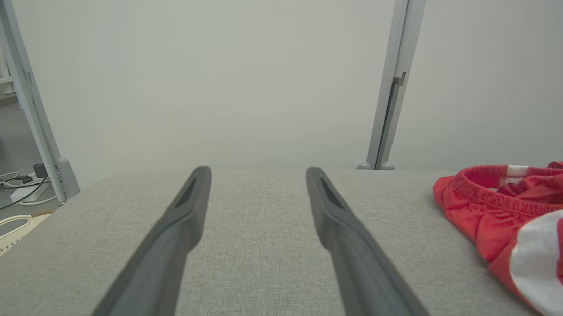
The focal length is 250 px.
Farther one, the surface at (507,80) or the surface at (522,293)? Tell me briefly.
The surface at (507,80) is the farther one.

Depth estimate for the surface at (310,312), please. [inches] Tell me briefly.
Its depth is about 8.3 inches.

distance camera the surface at (543,207)
[inches] Tell me briefly.
The surface at (543,207) sits about 10.0 inches away.

What is the distance between the camera and the surface at (486,232) in inches? Tell me briefly.
Around 10.4 inches.

For this image, determine the depth of the surface at (105,192). [inches] Tell me briefly.
Roughly 15.4 inches.

How much distance separates the camera from the surface at (88,239) in inches? Tell me briefly.
Roughly 11.1 inches.

